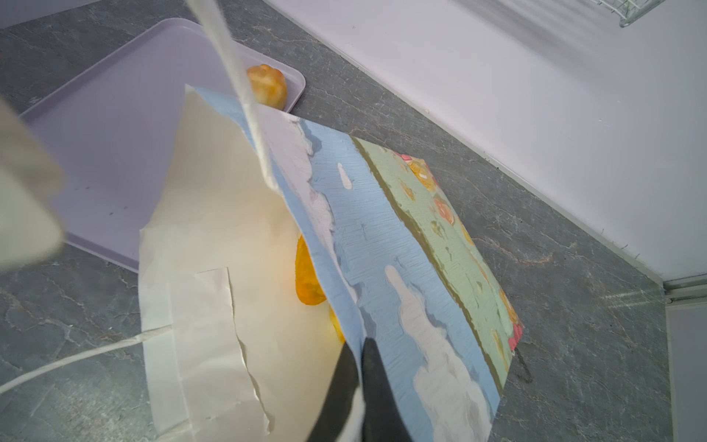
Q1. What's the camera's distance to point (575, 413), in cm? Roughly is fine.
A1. Point (575, 413) lies at roughly 32 cm from the camera.

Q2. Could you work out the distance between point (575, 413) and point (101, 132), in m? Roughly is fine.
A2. Point (101, 132) lies at a distance from point (575, 413) of about 0.71 m.

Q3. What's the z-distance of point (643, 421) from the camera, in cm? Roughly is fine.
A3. The depth of point (643, 421) is 34 cm.

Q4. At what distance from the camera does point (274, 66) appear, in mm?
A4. Point (274, 66) lies at roughly 458 mm from the camera.

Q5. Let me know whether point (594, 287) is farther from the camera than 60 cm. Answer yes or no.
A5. No.

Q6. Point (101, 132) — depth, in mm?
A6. The distance from the camera to point (101, 132) is 331 mm.

